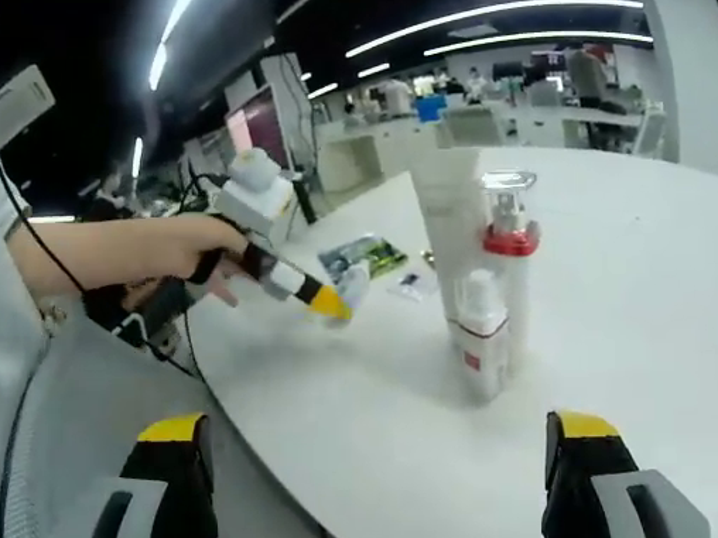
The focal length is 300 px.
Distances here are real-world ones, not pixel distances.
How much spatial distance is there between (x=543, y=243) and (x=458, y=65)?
5.37 meters

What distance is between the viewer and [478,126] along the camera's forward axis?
68.56 inches

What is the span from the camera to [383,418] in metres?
0.24

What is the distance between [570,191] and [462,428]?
22.21 inches

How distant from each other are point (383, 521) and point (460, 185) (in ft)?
0.81

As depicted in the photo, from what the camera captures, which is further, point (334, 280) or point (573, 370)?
point (334, 280)

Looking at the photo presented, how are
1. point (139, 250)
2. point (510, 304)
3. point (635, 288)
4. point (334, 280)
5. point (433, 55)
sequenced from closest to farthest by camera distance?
1. point (510, 304)
2. point (139, 250)
3. point (635, 288)
4. point (334, 280)
5. point (433, 55)

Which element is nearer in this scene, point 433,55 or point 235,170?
point 235,170

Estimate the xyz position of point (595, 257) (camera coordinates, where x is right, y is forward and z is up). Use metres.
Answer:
(0.320, 0.315, 0.021)

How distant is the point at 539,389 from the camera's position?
205 mm

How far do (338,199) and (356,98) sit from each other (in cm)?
234.3

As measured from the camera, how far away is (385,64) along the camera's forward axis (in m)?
4.24

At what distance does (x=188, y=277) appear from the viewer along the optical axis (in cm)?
27.6

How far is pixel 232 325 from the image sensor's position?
45.4 centimetres

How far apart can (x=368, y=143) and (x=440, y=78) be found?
8.383ft

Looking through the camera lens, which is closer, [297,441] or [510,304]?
[510,304]

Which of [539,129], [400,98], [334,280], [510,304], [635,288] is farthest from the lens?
[400,98]

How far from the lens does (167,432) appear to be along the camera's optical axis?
0.08m

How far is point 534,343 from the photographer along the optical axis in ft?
0.81

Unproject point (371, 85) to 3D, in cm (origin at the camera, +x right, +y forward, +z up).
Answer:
(15.6, 444.3, 315.3)

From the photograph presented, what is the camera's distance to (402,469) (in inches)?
7.44

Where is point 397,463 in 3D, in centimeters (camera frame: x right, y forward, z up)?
(2.8, 19.4, -15.0)

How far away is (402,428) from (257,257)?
206 mm
